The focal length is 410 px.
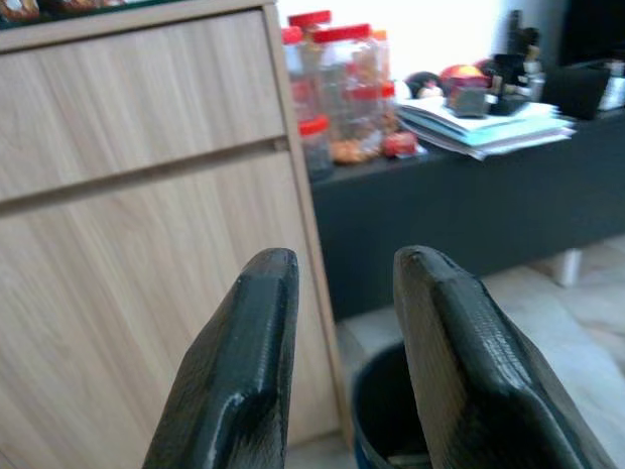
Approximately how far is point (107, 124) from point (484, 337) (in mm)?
493

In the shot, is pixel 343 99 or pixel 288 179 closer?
pixel 288 179

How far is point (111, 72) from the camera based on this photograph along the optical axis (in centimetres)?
43.7

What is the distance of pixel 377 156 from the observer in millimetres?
842

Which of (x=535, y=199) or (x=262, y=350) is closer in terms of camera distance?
(x=262, y=350)

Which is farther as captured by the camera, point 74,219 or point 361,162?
point 361,162

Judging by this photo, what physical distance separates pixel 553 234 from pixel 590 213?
98mm

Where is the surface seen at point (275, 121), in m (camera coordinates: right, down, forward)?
(-0.046, -0.140, 0.509)

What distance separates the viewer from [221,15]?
0.44 meters

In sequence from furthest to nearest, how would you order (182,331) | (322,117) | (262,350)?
(322,117), (182,331), (262,350)

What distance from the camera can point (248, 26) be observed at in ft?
1.48

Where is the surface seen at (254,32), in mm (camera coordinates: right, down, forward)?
(-65, -225, 456)

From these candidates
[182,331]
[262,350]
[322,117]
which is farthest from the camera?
[322,117]

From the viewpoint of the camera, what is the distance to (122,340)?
0.60 metres

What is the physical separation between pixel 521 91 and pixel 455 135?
0.585 feet

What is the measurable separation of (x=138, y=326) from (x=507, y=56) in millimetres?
813

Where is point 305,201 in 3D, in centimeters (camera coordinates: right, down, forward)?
(-0.9, -4.6, 57.0)

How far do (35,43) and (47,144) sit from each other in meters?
0.10

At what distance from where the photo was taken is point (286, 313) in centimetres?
7.2

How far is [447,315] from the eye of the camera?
6.7cm

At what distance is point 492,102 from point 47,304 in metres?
0.85

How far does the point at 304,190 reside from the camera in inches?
22.13

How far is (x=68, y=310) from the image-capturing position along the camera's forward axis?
21.80 inches
